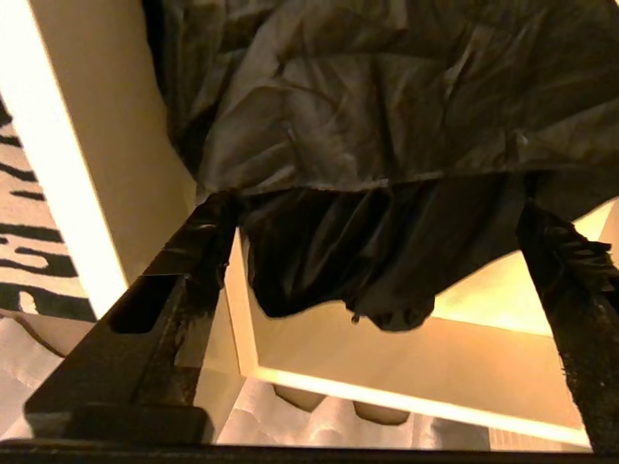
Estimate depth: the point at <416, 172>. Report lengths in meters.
0.118 m
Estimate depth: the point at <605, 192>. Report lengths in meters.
0.141 m
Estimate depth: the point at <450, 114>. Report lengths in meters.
0.113 m
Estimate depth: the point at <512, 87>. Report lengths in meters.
0.110 m
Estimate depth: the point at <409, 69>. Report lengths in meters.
0.108 m
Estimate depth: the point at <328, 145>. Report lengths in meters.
0.113 m
